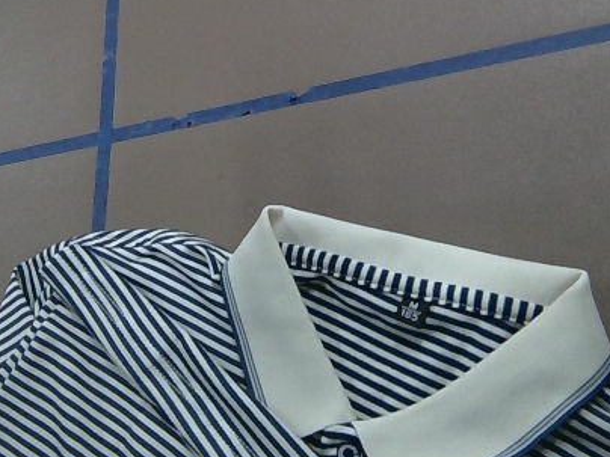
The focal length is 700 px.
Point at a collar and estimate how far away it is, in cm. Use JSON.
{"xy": [429, 448], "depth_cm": 31.3}
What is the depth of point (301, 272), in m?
0.36
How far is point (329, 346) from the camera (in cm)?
35.0
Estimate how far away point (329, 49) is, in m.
0.41
